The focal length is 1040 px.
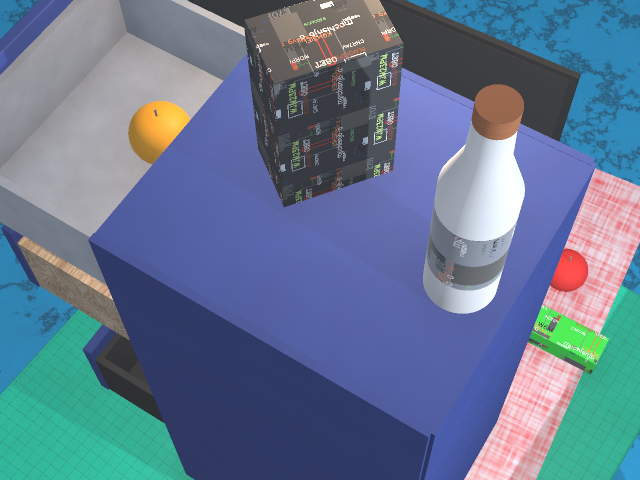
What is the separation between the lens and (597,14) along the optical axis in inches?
113.86

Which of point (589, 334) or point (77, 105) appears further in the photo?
point (589, 334)

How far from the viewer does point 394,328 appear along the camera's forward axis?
812 millimetres

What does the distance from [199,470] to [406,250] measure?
2.015 feet

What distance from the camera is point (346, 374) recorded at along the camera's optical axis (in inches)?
31.22

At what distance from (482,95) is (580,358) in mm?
896

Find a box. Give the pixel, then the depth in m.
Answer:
[324, 94], 0.757 m

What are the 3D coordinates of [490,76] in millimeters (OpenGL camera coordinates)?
(203, 195, -1238)

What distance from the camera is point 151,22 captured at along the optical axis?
3.551ft

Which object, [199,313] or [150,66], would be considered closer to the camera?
[199,313]

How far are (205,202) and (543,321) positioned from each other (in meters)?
0.746

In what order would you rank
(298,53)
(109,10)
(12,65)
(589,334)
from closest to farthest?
1. (298,53)
2. (12,65)
3. (109,10)
4. (589,334)

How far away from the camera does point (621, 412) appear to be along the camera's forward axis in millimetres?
1447

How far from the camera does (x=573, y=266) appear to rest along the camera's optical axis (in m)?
1.495

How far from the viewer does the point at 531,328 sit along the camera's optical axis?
45.21 inches

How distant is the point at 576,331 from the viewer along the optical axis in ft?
4.810

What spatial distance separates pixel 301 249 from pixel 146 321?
0.185 meters

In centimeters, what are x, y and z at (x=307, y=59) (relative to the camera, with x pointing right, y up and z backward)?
(-0.9, 12.8, -73.7)
